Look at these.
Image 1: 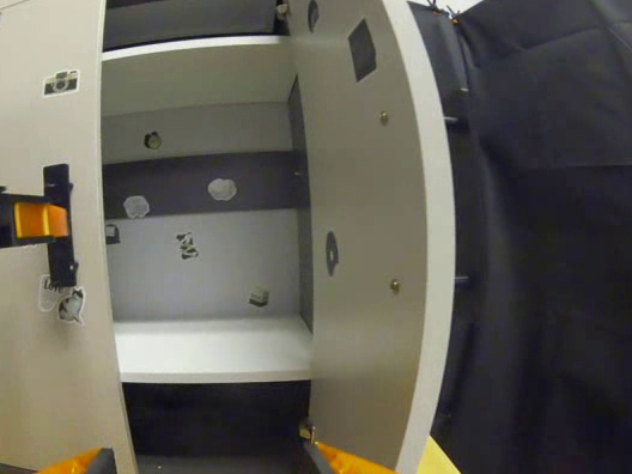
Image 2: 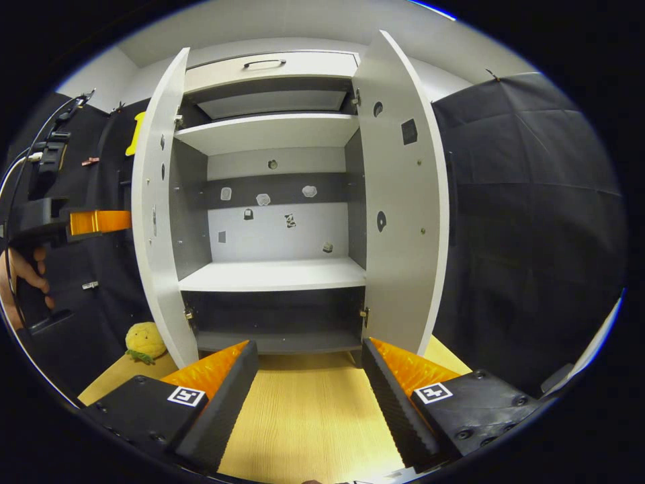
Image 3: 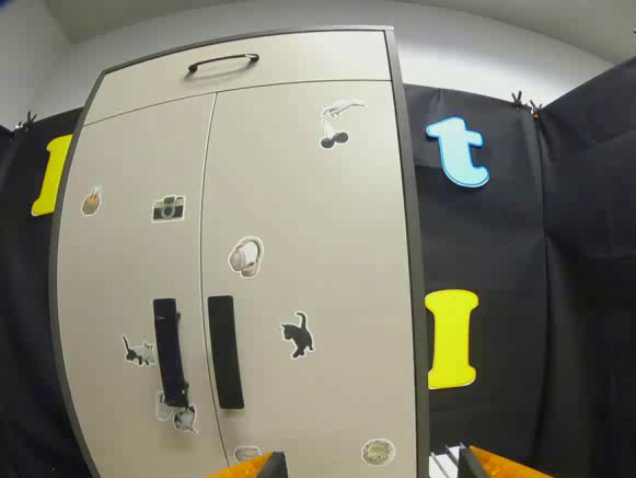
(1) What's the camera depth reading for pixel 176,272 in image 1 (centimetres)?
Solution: 65.6
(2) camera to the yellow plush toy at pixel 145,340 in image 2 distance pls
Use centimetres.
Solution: 45.1
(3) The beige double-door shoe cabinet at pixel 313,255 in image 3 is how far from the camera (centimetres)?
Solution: 41.6
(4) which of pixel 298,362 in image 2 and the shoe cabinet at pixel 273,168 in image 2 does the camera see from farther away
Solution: shoe cabinet at pixel 273,168 in image 2
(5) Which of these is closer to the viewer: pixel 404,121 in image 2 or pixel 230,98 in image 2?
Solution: pixel 404,121 in image 2
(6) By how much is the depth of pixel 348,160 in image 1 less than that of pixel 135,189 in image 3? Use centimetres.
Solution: 17.4
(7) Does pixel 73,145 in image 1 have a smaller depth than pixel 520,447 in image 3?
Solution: yes
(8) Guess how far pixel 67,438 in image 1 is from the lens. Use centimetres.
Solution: 33.0
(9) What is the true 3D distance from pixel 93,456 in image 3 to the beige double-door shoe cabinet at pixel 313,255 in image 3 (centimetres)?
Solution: 51.0
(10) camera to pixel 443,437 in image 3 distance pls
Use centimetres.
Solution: 87.7
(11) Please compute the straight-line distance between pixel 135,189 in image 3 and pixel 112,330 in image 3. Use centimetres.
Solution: 22.0
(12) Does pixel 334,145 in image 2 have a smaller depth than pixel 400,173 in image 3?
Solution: no
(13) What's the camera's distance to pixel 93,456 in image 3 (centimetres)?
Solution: 37.3
